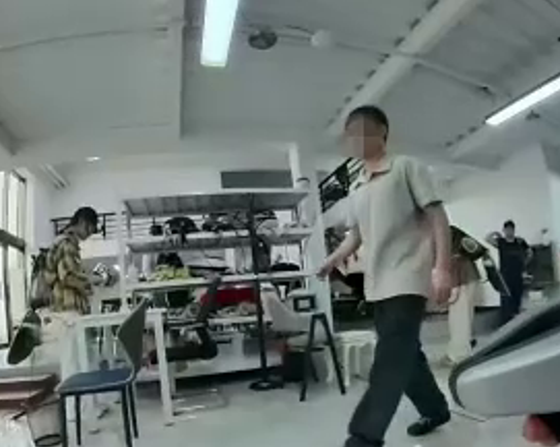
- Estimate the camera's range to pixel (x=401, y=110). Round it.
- about 152 inches
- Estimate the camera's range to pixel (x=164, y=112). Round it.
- about 131 inches
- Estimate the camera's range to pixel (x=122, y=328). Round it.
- about 48 inches
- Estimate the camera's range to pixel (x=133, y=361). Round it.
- about 50 inches
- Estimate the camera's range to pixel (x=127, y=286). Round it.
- about 99 inches
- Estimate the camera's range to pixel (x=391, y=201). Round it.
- about 52 inches
